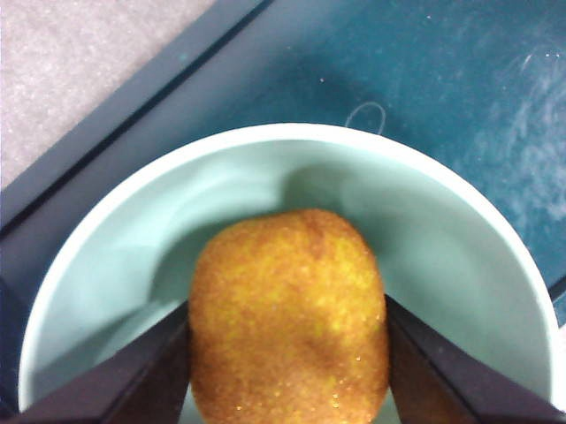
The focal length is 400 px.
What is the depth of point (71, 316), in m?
0.098
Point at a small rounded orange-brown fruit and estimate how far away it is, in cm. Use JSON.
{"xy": [287, 300], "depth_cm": 9.5}
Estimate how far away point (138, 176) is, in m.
0.091
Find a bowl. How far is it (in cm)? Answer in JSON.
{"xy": [455, 262], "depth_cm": 11.3}
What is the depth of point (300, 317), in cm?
9.5
